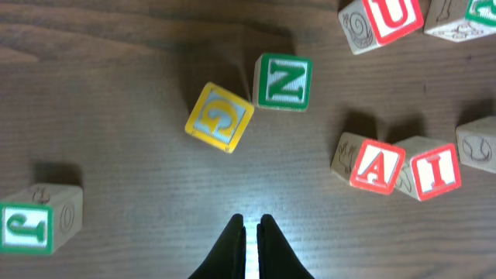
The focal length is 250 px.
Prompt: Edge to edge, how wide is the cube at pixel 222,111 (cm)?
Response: Approximately 3.0 cm.

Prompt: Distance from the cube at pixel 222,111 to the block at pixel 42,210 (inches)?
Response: They're about 4.5 in apart.

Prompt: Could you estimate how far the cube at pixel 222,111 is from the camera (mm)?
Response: It's about 138 mm away.

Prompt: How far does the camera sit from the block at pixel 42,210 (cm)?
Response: Somewhere near 13.8 cm.

